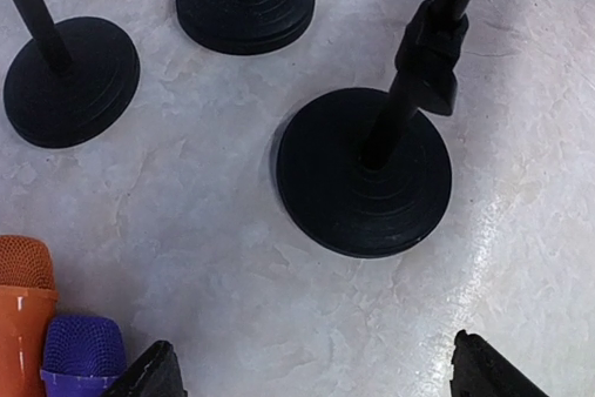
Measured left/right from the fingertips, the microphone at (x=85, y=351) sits 11cm to the left.
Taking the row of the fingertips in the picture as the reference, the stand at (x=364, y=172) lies above it.
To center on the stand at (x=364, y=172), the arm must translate right.
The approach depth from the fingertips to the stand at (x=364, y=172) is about 16cm.
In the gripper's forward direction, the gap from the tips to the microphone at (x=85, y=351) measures 4cm.
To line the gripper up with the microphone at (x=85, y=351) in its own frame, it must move 7cm down.
